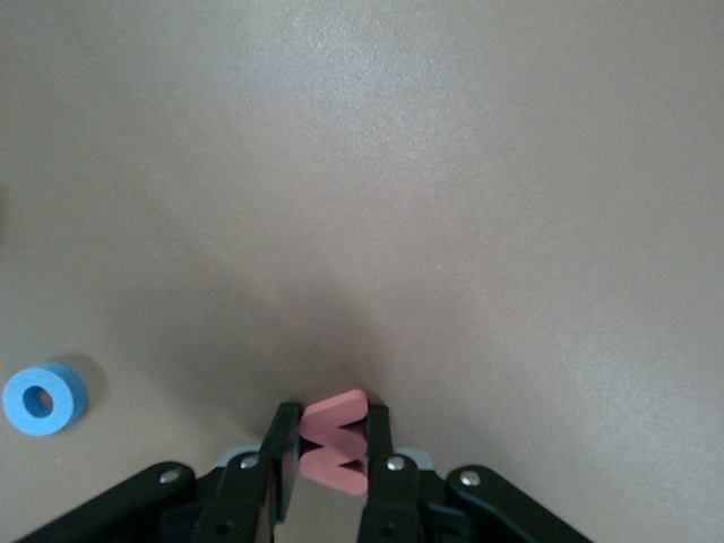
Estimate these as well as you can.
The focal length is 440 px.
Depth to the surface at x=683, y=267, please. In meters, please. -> Around 0.152 meters.
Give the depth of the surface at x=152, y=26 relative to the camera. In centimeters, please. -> Around 14.7 centimeters.
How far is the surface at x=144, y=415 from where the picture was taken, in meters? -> Around 0.159 meters.
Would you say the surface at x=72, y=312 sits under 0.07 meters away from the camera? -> No.
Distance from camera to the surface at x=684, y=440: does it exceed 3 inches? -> Yes.
